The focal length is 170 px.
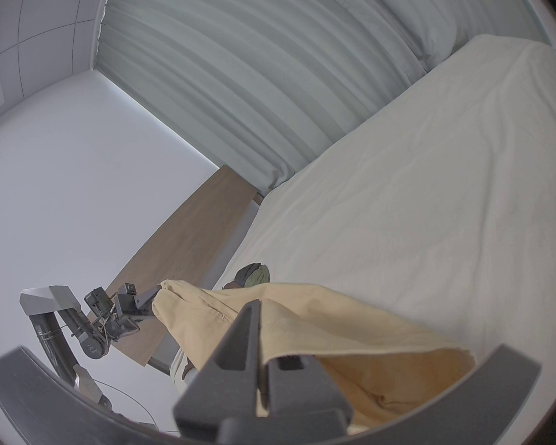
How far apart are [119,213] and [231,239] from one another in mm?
797

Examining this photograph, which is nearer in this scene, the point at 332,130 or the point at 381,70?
the point at 381,70

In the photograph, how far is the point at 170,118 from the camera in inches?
46.43

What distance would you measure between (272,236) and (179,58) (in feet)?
4.686

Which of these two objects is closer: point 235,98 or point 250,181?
point 235,98

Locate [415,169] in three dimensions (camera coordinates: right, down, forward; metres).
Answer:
(0.356, -0.128, 0.376)

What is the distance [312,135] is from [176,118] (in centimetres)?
112.6

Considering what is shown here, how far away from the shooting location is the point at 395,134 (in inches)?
21.49

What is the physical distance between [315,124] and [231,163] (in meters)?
0.731

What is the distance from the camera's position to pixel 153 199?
103.3cm

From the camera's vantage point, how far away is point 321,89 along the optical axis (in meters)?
0.857

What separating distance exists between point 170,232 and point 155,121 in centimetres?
112.9

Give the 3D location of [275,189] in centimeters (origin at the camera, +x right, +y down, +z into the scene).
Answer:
(-1.5, -27.5, 143.5)

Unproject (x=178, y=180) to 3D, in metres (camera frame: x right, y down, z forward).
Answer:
(-0.771, -0.319, 1.201)

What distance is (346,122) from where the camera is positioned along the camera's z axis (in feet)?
3.152

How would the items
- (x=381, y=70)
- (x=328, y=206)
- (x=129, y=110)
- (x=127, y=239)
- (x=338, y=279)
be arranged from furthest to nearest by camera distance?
1. (x=129, y=110)
2. (x=127, y=239)
3. (x=381, y=70)
4. (x=328, y=206)
5. (x=338, y=279)

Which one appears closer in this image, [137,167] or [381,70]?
[381,70]

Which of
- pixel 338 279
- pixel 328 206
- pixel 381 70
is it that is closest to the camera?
pixel 338 279

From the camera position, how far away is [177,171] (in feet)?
4.004

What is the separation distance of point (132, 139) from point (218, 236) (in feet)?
3.597

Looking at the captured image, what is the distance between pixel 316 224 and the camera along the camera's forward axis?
24.00 inches

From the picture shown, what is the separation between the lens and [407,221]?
320 mm

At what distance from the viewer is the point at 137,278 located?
2.484ft
